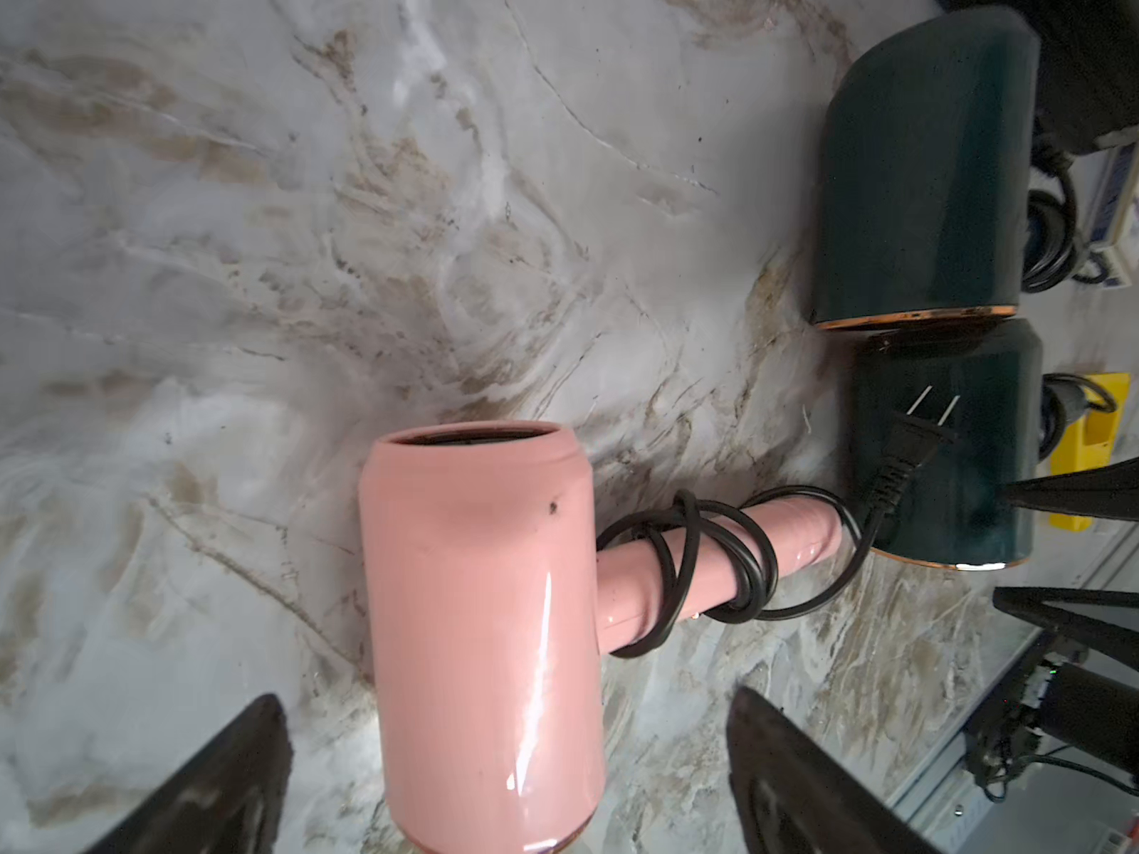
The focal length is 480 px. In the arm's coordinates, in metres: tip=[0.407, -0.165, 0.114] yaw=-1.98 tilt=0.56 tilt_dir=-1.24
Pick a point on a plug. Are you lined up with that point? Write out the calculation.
Plug: at (917, 434)
Where the gripper would land: (456, 638)
Gap right in the picture ≈ 0.241 m
Gap up in the picture ≈ 0.039 m
Picture right, in the arm's axes = (cos(yaw), sin(yaw)) = (cos(-1.98), sin(-1.98)) = (-0.398, -0.917)
Picture up, in the arm's axes = (-sin(yaw), cos(yaw)) = (0.917, -0.398)
Move = gap right × picture right + gap up × picture up = 0.241 × (-0.398, -0.917) + 0.039 × (0.917, -0.398) = (-0.060, -0.237) m
New position = tip + move = (0.407, -0.165) + (-0.060, -0.237) = (0.347, -0.402) m
Length of the move = √((-0.060)² + (-0.237)²) = 0.244 m
Lined up (within 0.02 m)? 0.244 ≥ 0.02, so no
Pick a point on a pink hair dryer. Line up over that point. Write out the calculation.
Pink hair dryer: at (499, 600)
Where the gripper would land: (456, 638)
Gap right in the picture ≈ 0.011 m
Gap up in the picture ≈ 0.009 m
Picture right, in the arm's axes = (cos(yaw), sin(yaw)) = (cos(-1.98), sin(-1.98)) = (-0.398, -0.917)
Picture up, in the arm's axes = (-sin(yaw), cos(yaw)) = (0.917, -0.398)
Move = gap right × picture right + gap up × picture up = 0.011 × (-0.398, -0.917) + 0.009 × (0.917, -0.398) = (0.004, -0.014) m
New position = tip + move = (0.407, -0.165) + (0.004, -0.014) = (0.411, -0.179) m
Length of the move = √(0.004² + (-0.014)²) = 0.015 m
Lined up already (within 0.02 m)? 0.015 < 0.02, so yes
